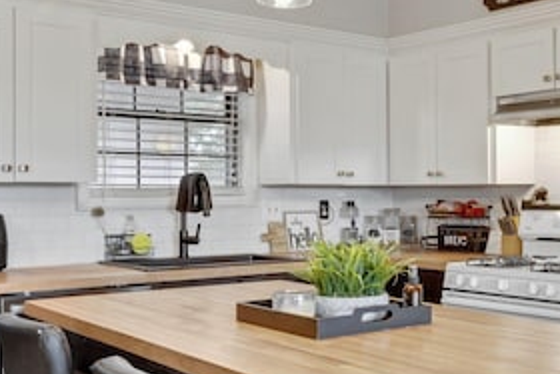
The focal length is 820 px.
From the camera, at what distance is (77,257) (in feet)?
14.0

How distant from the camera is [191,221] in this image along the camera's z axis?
4650 millimetres

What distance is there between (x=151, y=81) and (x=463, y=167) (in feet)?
5.76

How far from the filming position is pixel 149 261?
172 inches

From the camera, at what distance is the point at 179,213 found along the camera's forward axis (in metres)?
4.55

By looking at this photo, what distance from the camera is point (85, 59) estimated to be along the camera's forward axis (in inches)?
160

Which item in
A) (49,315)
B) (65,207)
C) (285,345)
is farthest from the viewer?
(65,207)

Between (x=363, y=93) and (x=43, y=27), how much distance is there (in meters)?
1.91

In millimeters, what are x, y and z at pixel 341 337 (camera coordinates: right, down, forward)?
(150, 364, 1989)

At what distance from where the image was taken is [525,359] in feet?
5.57

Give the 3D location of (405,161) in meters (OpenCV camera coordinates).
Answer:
(0.76, -0.16, 4.94)

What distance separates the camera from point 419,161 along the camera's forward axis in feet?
15.9

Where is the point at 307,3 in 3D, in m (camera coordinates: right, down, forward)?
(0.08, -0.53, 2.40)

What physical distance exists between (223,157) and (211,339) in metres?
2.85

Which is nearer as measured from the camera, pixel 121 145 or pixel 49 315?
pixel 49 315

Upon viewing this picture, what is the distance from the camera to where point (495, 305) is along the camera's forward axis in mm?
3687

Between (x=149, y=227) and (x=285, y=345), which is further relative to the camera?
(x=149, y=227)

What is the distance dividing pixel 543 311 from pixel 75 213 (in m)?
2.34

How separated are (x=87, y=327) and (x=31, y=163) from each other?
5.78 ft

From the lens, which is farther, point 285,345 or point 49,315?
point 49,315

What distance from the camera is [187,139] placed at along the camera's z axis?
4.68 metres

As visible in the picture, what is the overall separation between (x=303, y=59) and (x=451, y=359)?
10.7 feet

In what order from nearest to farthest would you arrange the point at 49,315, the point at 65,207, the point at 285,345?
the point at 285,345 → the point at 49,315 → the point at 65,207
